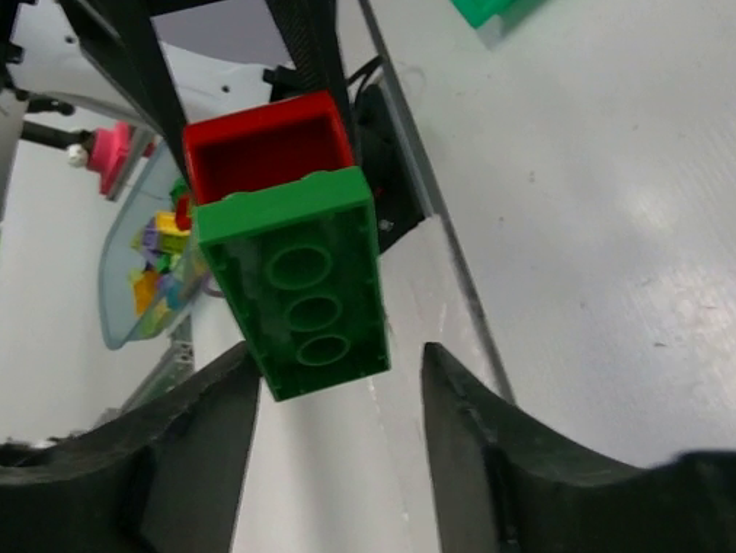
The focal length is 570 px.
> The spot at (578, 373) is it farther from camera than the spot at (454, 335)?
No
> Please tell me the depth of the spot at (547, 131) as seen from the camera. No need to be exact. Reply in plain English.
The camera depth at the spot at (547, 131) is 45 centimetres.
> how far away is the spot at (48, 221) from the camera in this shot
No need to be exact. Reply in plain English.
The distance between the lens and the spot at (48, 221) is 188 centimetres.
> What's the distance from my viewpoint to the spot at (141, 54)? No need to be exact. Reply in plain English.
The distance between the lens and the spot at (141, 54) is 12 centimetres.
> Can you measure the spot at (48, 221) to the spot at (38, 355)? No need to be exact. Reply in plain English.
A straight line from the spot at (48, 221) to the spot at (38, 355) would be 49 centimetres long.
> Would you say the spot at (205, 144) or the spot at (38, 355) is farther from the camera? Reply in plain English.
Measured from the camera, the farther of the spot at (205, 144) and the spot at (38, 355) is the spot at (38, 355).
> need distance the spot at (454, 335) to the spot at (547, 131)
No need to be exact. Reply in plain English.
From the spot at (454, 335) to the spot at (547, 131) it is 18 centimetres.
